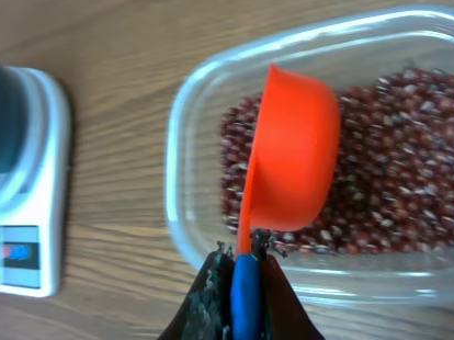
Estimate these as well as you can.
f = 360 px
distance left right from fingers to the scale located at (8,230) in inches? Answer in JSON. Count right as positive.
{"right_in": -9.2}

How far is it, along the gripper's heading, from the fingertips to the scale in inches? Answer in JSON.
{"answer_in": 7.8}

